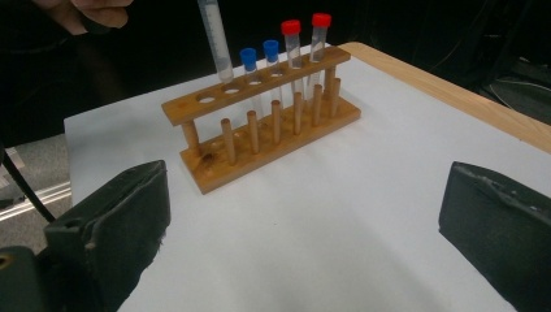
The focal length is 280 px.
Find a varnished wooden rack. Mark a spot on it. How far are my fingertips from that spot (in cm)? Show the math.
Where the fingertips would meet: at (297, 172), depth: about 11.2 cm
Varnished wooden rack: at (221, 159), depth: about 33.2 cm
Forward = object depth - fingertip depth = 33.2 - 11.2 = 22.0 cm
Right of the fingertips: about -7.1 cm
Down from the fingertips: about -0.2 cm
Straight-line distance = sqrt(forward^2 + right^2 + down^2) = sqrt(22.0^2 + (-7.1)^2 + (-0.2)^2) = 23.1 cm
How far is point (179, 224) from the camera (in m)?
0.29
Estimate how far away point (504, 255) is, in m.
0.07
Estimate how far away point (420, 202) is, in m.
0.29
